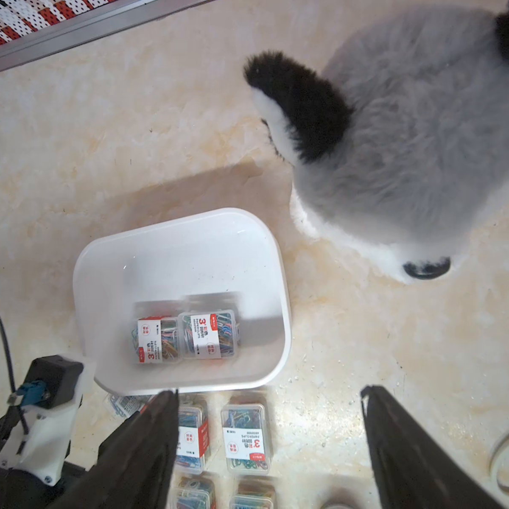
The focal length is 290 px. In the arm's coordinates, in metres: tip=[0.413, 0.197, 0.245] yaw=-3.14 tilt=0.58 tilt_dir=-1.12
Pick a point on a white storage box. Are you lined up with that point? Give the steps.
White storage box: pixel (199, 262)
Where the gripper would land: (326, 310)
Offset right in the picture ≈ -0.154 m
Offset up in the picture ≈ 0.049 m
Picture right, in the arm's axes = (cos(yaw), sin(yaw)) = (cos(-3.14), sin(-3.14)) = (-1.000, -0.002)
Picture up, in the arm's axes = (-sin(yaw), cos(yaw)) = (0.002, -1.000)
Move = offset right × picture right + offset up × picture up = -0.154 × (-1.000, -0.002) + 0.049 × (0.002, -1.000) = (0.154, -0.049) m
Target = tip + move = (0.413, 0.197) + (0.154, -0.049) = (0.567, 0.148) m
Length of the move = √(0.154² + (-0.049)²) = 0.162 m
Lined up (within 0.02 m)? 0.162 ≥ 0.02, so no
